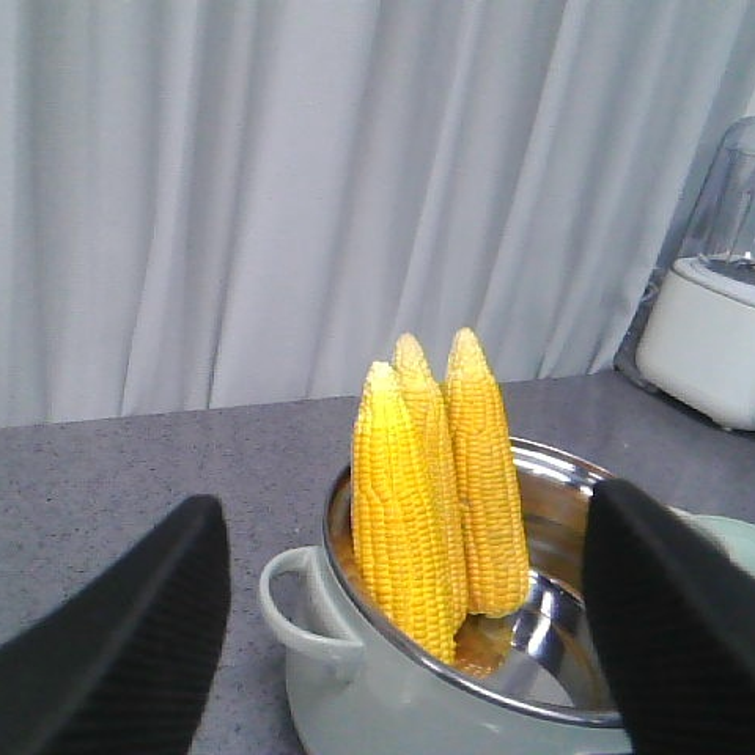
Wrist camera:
Operator: Edge to edge, how wide is the corn at (477, 417), in mm? Use a full sentence.
Robot: The corn at (477, 417) measures 38 millimeters across.
Operator: If I'm looking through this camera, how far away is the corn at (477, 417), in mm? Use a full sentence.
Robot: The distance between the camera and the corn at (477, 417) comes out to 491 millimeters.
Operator: Distance, the corn at (477, 417) to the white blender at (746, 338), in mm? Use a full sentence.
Robot: The Euclidean distance from the corn at (477, 417) to the white blender at (746, 338) measures 549 millimeters.
Operator: Please estimate the real-world length of the corn at (477, 417), taking its longest visible dimension. Give it in mm. Use a full sentence.
Robot: Judging from the image, the corn at (477, 417) is about 180 millimeters long.
Operator: Tell me how far into the scene the white blender sits, measured from the camera. Give it in mm. Use a full sentence.
Robot: The image puts the white blender at a depth of 910 millimeters.
